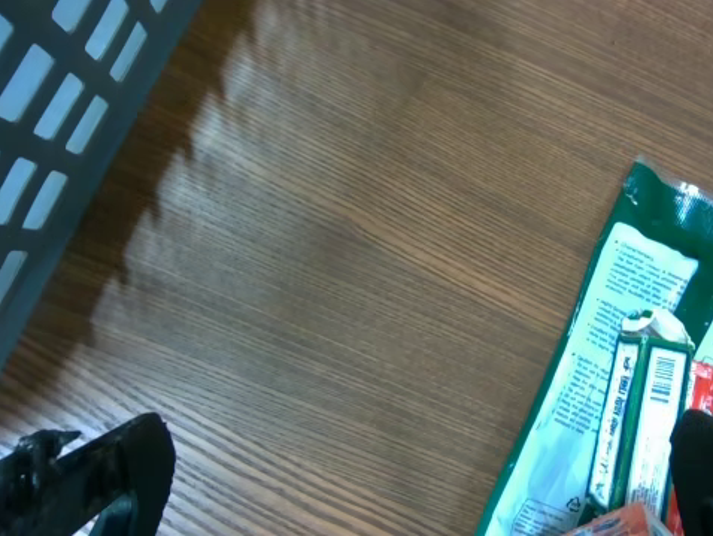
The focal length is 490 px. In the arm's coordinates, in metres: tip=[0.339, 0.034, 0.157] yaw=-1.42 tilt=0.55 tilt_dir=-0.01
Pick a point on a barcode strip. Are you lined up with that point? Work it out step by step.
Barcode strip: at (660, 393)
Where the gripper would land: (392, 357)
Error right in the image ≈ 0.129 m
Error up in the image ≈ -0.014 m
Image right, in the arm's axes = (cos(yaw), sin(yaw)) = (cos(-1.42), sin(-1.42)) = (0.150, -0.989)
Image up, in the arm's axes = (-sin(yaw), cos(yaw)) = (0.989, 0.150)
Move = error right * image right + error up * image up = 0.129 * (0.150, -0.989) + (-0.014) * (0.989, 0.150) = (0.006, -0.130) m
Goal = tip + move = (0.339, 0.034) + (0.006, -0.130) = (0.345, -0.096) m
Distance to move = sqrt(0.006^2 + (-0.130)^2) = 0.130 m
Lined up (within 0.02 m)? 0.130 >= 0.02, so no
